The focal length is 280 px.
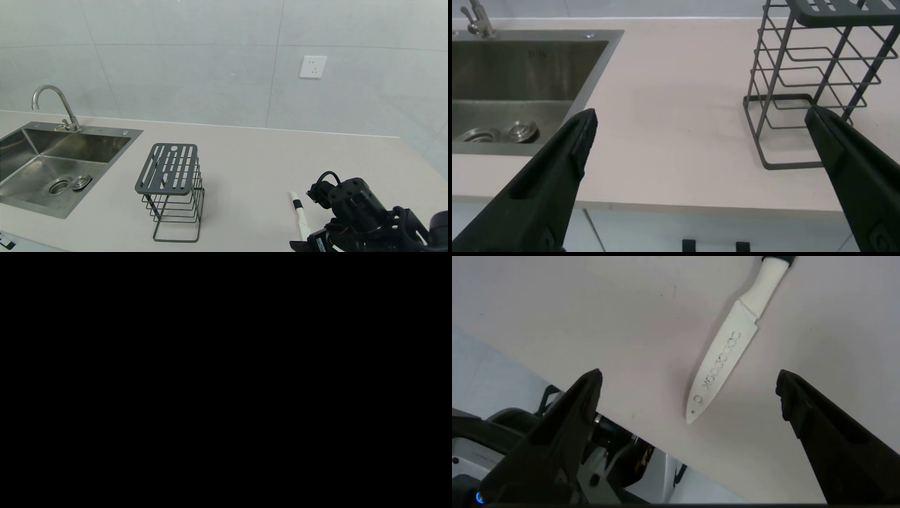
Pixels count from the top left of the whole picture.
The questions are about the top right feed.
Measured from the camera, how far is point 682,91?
0.50 m

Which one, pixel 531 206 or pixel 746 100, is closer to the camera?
pixel 531 206

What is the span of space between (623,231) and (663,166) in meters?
0.11

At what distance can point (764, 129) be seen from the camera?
41.5cm

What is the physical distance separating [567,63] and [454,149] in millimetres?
344

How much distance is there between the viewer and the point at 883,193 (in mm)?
77

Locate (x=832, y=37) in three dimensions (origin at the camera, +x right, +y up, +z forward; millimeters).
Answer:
(376, 211, 652)

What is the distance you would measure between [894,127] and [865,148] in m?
0.42

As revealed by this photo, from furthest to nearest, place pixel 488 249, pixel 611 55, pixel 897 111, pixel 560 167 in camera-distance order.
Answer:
pixel 611 55, pixel 897 111, pixel 560 167, pixel 488 249

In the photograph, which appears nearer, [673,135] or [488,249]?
[488,249]

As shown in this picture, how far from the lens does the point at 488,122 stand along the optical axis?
0.71 meters

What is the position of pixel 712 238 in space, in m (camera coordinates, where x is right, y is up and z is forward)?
(0.053, -0.161, 0.389)

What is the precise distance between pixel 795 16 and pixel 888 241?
232mm

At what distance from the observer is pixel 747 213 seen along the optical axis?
1.062 feet

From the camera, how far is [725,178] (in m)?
0.35

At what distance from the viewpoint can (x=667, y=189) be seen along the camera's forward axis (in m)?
0.34

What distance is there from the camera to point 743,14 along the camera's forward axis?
74.9cm

